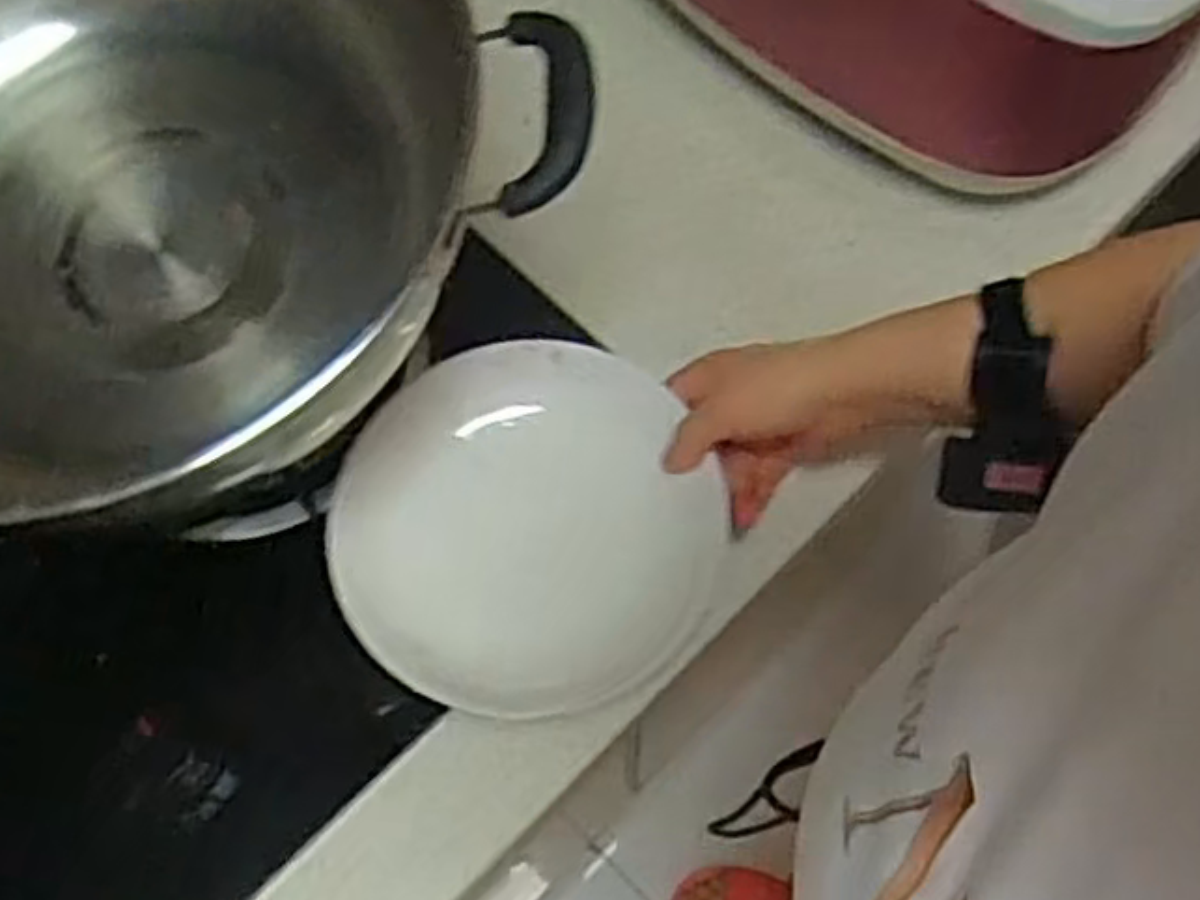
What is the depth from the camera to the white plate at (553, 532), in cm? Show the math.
Opposite edges: (324, 532), (731, 532)
True size parallel to the image plane ≈ 21.7 cm
Size in the image = 731 - 324 = 407 px
Focal length ≈ 1250 px
Depth = focal length · true size / size in the image = 1250 · 21.7 / 407 = 66.6 cm
